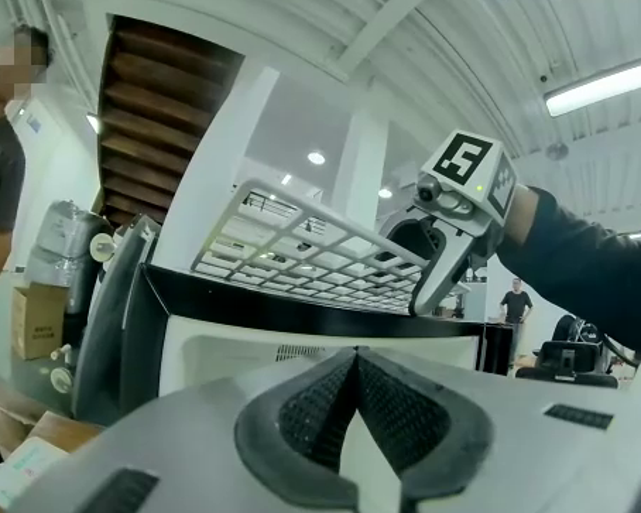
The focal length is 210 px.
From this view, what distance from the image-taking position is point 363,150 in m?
1.27

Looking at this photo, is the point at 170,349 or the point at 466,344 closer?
the point at 170,349

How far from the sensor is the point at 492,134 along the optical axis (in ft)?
4.89

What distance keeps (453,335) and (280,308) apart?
24.2 cm

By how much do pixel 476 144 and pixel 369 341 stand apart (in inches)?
8.55

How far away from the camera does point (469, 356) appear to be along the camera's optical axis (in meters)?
0.27

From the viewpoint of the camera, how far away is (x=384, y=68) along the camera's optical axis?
127.5cm

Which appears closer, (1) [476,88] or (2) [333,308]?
(2) [333,308]

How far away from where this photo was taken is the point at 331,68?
1187 mm

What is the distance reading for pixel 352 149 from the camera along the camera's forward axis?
135.3 centimetres

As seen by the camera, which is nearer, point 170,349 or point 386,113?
point 170,349

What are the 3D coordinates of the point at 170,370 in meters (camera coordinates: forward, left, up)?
(0.102, 0.085, -0.064)

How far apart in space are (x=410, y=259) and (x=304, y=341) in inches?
4.26

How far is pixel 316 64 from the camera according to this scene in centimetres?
116.8

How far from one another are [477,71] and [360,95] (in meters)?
0.94

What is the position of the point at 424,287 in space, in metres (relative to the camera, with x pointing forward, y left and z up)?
(0.178, -0.093, -0.029)

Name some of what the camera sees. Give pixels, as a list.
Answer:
- shelf (305, 248)

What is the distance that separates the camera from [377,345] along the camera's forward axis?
0.17 meters
